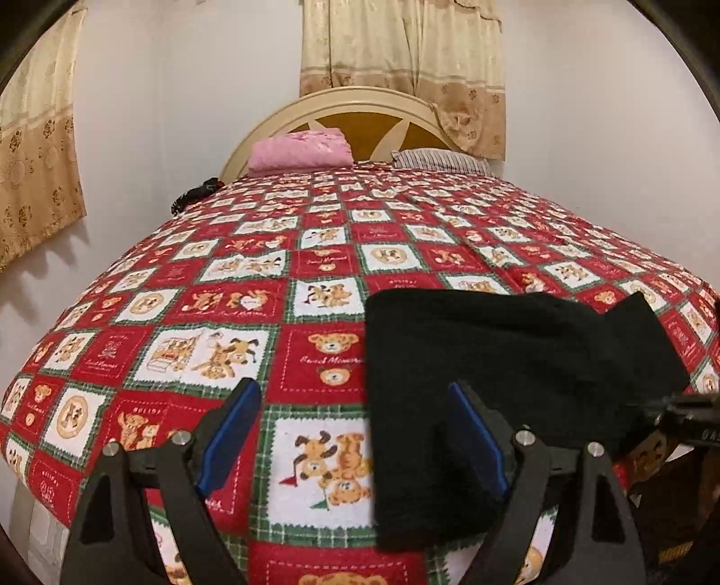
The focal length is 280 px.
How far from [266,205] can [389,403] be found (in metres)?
0.715

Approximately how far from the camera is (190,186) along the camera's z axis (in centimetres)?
162.3

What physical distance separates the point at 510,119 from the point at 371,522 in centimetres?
240.2

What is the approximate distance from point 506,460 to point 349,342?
0.621ft

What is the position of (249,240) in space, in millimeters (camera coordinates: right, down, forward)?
(-191, -128, 482)

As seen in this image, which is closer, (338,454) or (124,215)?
(338,454)

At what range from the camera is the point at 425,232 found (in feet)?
1.551

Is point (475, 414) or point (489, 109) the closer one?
point (475, 414)

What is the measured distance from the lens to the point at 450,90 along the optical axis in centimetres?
141.8

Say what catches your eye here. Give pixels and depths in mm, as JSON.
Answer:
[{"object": "black pants", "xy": [509, 360], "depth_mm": 171}, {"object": "round headboard", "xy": [360, 117], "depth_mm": 1496}, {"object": "striped pillow", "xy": [441, 160], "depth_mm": 1411}, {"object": "pink pillow", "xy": [299, 151], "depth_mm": 1275}, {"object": "red teddy-bear quilt", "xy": [315, 252], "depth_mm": 399}]

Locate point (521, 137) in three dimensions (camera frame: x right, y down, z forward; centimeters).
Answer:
(132.7, -133.7, 155.1)

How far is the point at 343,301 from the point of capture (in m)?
0.300

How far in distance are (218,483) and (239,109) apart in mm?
2075

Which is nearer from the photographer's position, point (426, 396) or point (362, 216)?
point (426, 396)

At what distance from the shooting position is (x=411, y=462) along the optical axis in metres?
0.123

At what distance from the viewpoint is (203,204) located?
87.5 cm

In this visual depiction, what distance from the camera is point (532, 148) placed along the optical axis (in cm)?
158.2

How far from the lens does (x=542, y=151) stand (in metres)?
1.578
